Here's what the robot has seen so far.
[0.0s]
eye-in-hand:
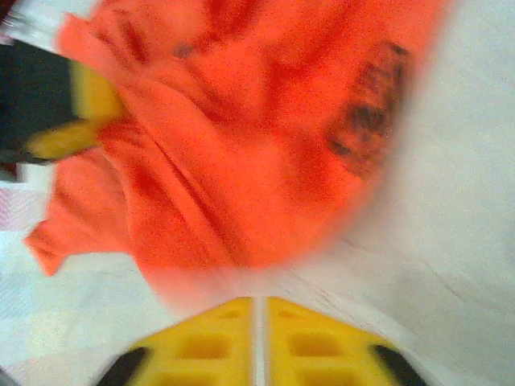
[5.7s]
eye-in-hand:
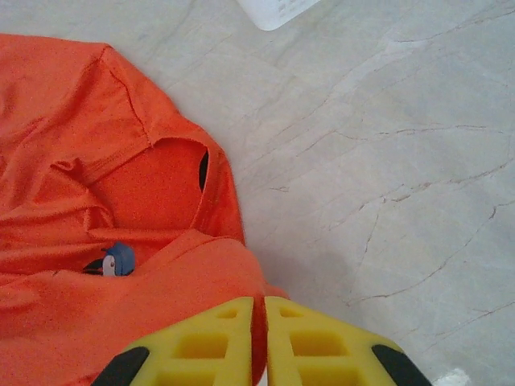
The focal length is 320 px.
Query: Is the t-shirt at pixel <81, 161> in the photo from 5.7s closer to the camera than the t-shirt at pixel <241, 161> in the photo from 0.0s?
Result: nope
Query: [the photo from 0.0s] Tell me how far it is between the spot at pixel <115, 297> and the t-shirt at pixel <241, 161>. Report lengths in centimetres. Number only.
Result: 19.3
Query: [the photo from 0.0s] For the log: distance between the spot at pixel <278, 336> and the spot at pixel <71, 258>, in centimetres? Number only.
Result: 36.3
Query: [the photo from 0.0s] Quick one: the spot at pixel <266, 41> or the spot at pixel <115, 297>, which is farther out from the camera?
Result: spot at pixel <115, 297>
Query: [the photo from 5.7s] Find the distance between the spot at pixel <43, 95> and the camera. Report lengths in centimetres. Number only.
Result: 33.8
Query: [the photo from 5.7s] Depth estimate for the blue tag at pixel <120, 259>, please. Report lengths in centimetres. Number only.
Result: 26.6
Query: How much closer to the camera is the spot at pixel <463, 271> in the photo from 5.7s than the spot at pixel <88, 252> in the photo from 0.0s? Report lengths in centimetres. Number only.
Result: 9.6
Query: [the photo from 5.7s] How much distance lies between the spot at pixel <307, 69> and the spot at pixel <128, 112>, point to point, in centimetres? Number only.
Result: 17.4
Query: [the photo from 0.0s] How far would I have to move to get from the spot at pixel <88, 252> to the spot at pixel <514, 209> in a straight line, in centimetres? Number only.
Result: 33.6
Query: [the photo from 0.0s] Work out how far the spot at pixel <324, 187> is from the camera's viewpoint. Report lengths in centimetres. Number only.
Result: 15.5
